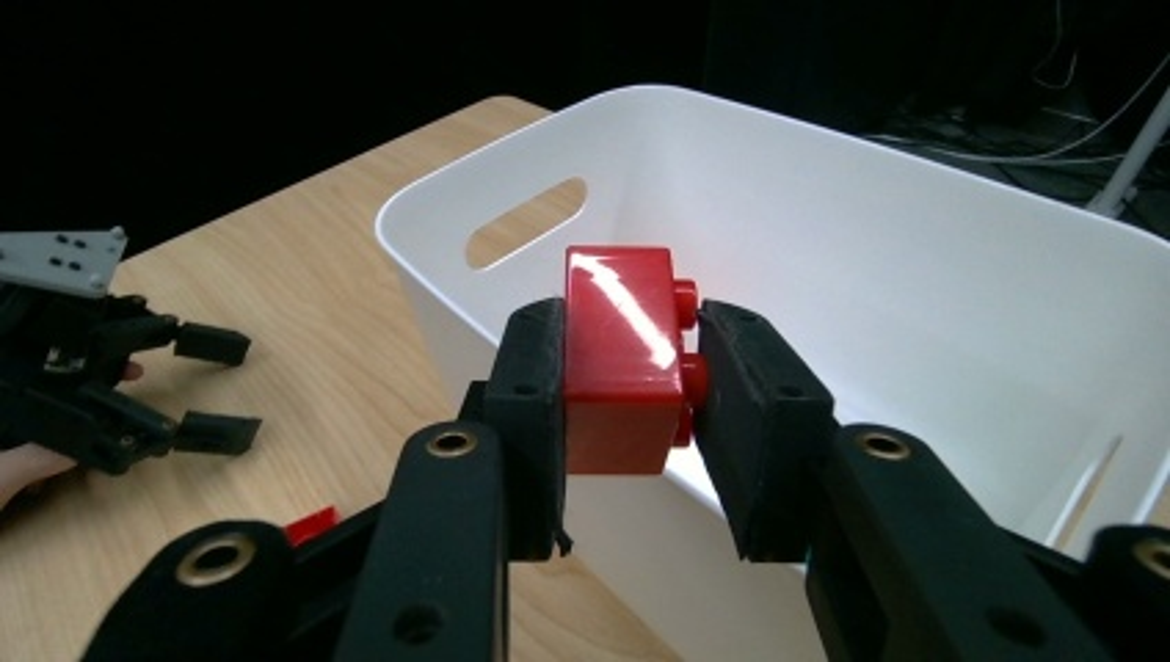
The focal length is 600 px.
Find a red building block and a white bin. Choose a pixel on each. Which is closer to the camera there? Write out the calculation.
Red building block: pixel (636, 379), depth: about 9.6 cm
White bin: pixel (964, 299), depth: about 25.2 cm
Compare the depths: 9.6 < 25.2
Closer to the camera: red building block
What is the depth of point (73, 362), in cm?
29.8
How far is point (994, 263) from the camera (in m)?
0.237
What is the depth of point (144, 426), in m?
0.303
